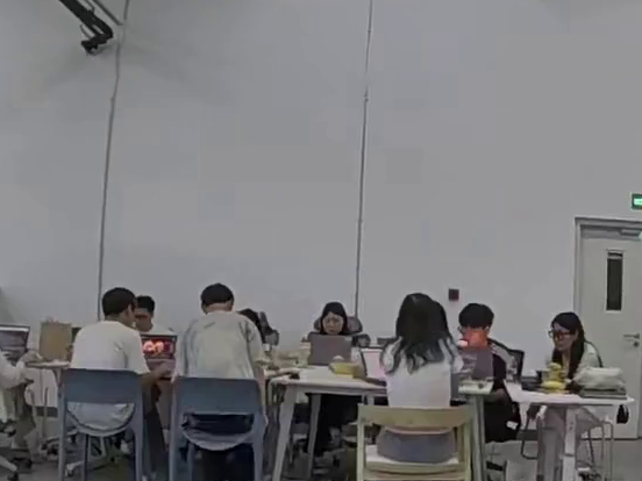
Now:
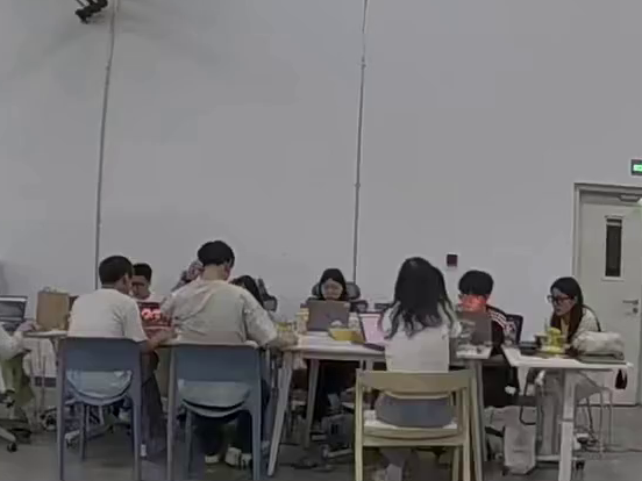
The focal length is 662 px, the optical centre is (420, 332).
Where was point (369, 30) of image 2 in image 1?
[371, 65]
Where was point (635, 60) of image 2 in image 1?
[635, 95]
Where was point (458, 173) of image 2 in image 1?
[460, 208]
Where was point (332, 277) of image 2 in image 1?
[333, 310]
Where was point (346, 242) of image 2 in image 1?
[348, 277]
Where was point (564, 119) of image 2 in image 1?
[565, 153]
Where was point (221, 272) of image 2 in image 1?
[224, 308]
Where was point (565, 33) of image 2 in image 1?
[566, 68]
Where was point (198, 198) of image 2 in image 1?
[201, 233]
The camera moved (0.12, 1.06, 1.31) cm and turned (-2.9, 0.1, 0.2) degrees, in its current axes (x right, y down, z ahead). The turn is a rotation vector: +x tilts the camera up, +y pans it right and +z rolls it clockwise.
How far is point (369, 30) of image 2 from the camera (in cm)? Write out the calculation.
Match in image 1: (371, 65)
Lens distortion: too large to triangulate
Depth by eye ~ 597.2 cm
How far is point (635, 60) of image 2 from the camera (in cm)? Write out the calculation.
Match in image 1: (635, 95)
Lens distortion: too large to triangulate
Depth by eye ~ 614.6 cm
